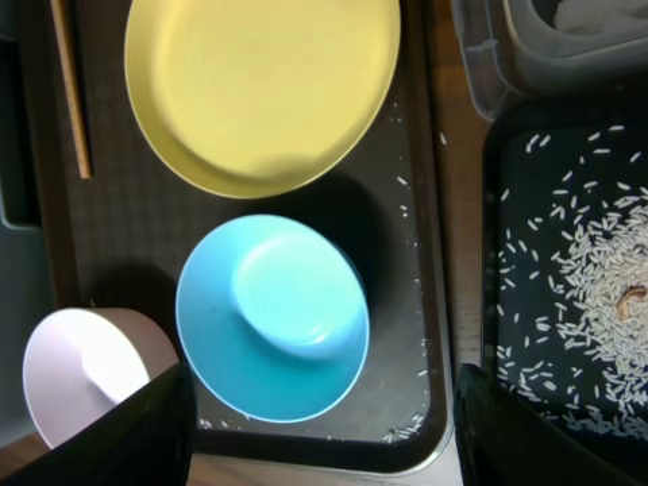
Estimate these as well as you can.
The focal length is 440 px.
In the direction the fingers point, how far is the white bowl at (100, 350) ahead of the jaws? [centimetres]
=> 20.2
how much do we shift the wrist sideways to center the fingers on the light blue bowl at (272, 303)
[centimetres]
=> 3.3 to the left
In the wrist camera image, does the gripper need to move up or down to point straight at the yellow plate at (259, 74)?
=> up
How far away from the fingertips is the black tray at (127, 220)? [centimetres]
=> 28.0
